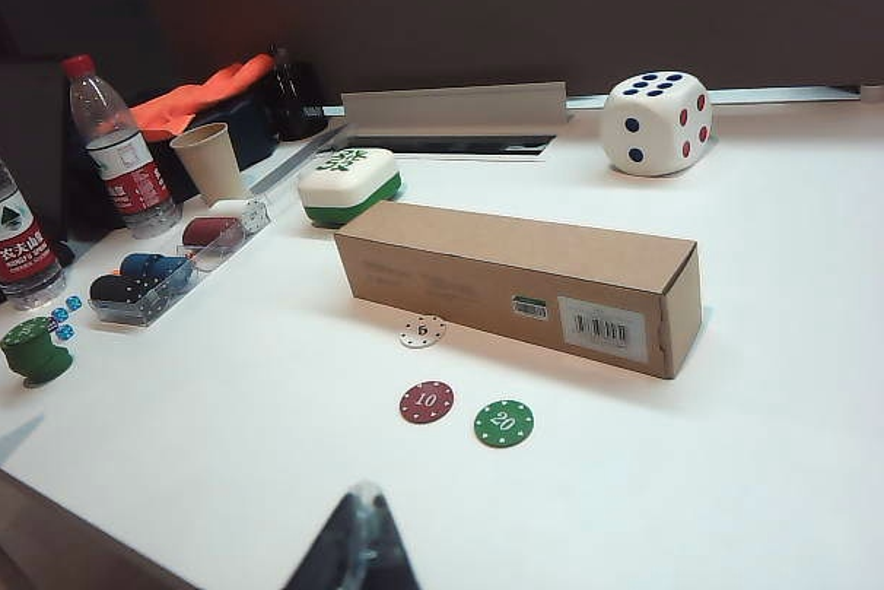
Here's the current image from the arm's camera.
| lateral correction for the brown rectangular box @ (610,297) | right |
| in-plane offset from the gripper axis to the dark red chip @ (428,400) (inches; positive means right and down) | 0.2, 10.1 |
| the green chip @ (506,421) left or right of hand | right |
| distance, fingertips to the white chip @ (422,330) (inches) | 17.3 |
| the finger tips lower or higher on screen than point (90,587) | higher |
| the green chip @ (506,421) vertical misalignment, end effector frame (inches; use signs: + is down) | 9.6 |
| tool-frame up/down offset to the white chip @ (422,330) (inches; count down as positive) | 10.3 |
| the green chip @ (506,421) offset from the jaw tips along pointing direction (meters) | 0.242 |
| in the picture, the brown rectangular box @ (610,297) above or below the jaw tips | above |
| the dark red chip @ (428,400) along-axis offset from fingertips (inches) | 10.7 |
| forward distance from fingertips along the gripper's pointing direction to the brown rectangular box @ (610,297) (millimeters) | 281 |
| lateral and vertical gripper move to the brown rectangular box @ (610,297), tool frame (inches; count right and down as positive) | 4.8, 6.8 |
